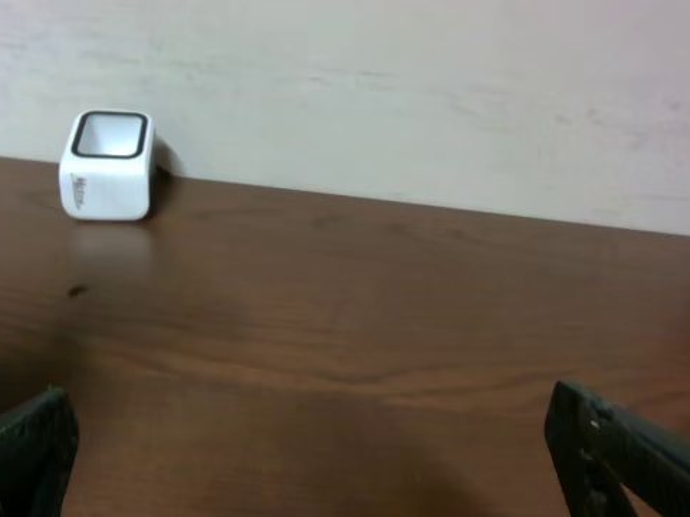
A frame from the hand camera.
Pixel (344,405) sits 31 centimeters from the camera.
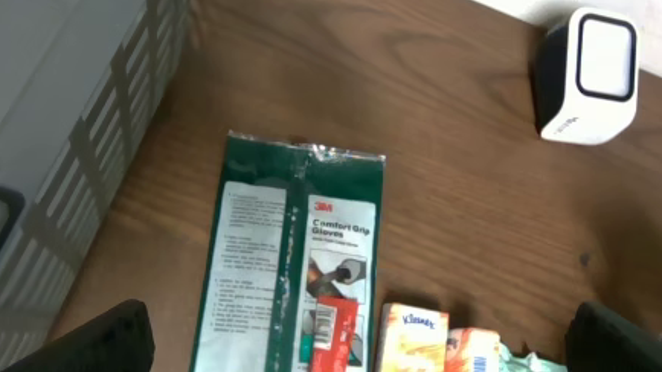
Pixel (653,237) sits 52 centimeters from the camera.
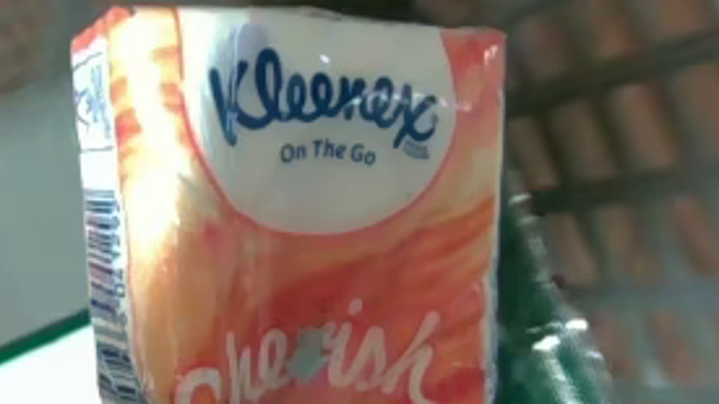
Pixel (686,95) sits 25 centimeters from the camera.
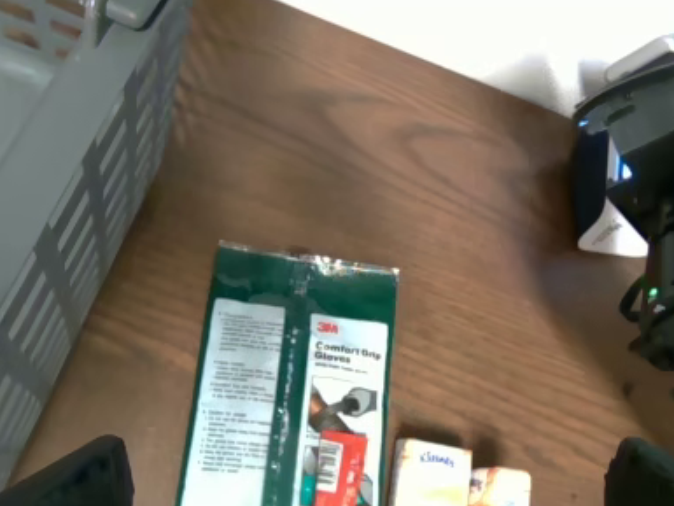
Pixel (90,396) sits 38 centimeters from the camera.
